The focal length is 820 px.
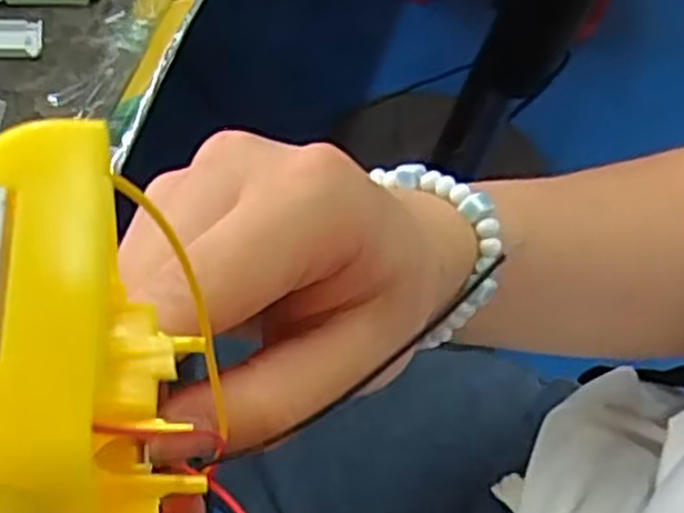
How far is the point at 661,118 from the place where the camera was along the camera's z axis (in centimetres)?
179.5

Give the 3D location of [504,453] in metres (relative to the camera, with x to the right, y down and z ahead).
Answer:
(0.087, 0.112, 0.479)

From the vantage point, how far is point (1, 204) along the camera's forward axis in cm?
7.7

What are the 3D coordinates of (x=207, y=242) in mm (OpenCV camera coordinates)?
(-29, -3, 170)

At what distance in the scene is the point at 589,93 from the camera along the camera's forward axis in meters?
1.712

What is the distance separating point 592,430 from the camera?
0.443 meters

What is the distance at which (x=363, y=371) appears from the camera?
7.71 inches

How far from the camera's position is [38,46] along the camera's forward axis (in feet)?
1.316

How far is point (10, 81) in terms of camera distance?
390mm

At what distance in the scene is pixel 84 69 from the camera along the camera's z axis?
404 mm

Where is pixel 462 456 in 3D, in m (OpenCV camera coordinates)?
(0.066, 0.116, 0.483)

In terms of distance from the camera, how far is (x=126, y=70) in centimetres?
41.0
